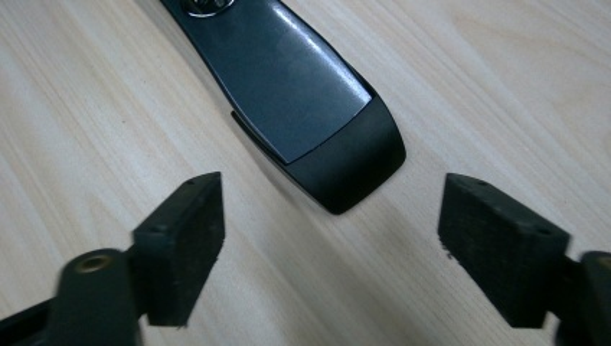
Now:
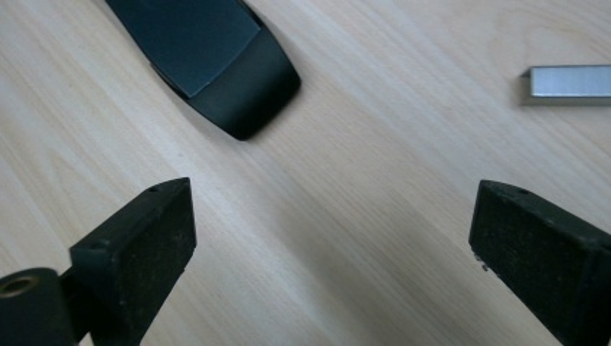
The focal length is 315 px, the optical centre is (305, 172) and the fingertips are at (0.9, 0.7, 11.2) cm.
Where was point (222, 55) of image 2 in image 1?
[327, 119]
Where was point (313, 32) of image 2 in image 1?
[414, 102]
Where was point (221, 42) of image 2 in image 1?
[326, 105]
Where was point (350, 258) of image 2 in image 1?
out of view
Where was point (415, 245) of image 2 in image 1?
out of view
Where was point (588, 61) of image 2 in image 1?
out of view
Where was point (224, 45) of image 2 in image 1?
[329, 109]
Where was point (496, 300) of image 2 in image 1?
out of view
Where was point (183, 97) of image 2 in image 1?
[278, 161]
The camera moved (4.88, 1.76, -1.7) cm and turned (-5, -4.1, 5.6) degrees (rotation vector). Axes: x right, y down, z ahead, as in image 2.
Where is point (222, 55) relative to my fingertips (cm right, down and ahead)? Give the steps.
Match in image 1: (327, 119)
Lens distortion: small
Without the rotation = (327, 119) rotated by (5, 4.1, -5.6) degrees = (344, 87)
Parallax in x = 344 - 222 = 122 px
Pixels from centre = 344 - 305 = 39 px
Depth = (focal length * move right - pixels from centre * move ahead) / parallax = (315 * 4.88 - 39 * (-1.7)) / 122 = (1537.2 - (-66.3)) / 122 = 1603.5 / 122 = 13.1 cm
Right of the camera = (x - centre x) * depth / focal length = (222 - 305) * 13.1 / 315 = -3.5 cm
Down from the camera = (y - centre y) * depth / focal length = (55 - 172) * 13.1 / 315 = -4.9 cm
Offset = (right, down, depth) - fingertips = (-3.5, -4.9, 13.1) - (0.9, 0.7, 11.2) = (-4.4, -5.6, 1.9) cm
If I closed now, would that point be between the fingertips? no
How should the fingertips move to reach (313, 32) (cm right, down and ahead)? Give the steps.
Match in image 1: (414, 102)
Lens distortion: small
Without the rotation = (414, 102) rotated by (5, 4.1, -5.6) degrees = (434, 58)
Parallax in x = 434 - 313 = 121 px
Pixels from centre = 434 - 305 = 129 px
Depth = (focal length * move right - pixels from centre * move ahead) / parallax = (315 * 4.88 - 129 * (-1.7)) / 121 = (1537.2 - (-219.3)) / 121 = 1756.5 / 121 = 14.5 cm
Right of the camera = (x - centre x) * depth / focal length = (313 - 305) * 14.5 / 315 = 0.4 cm
Down from the camera = (y - centre y) * depth / focal length = (32 - 172) * 14.5 / 315 = -6.4 cm
Offset = (right, down, depth) - fingertips = (0.4, -6.4, 14.5) - (0.9, 0.7, 11.2) = (-0.5, -7.1, 3.3) cm
If I closed now, would that point be between the fingertips? no
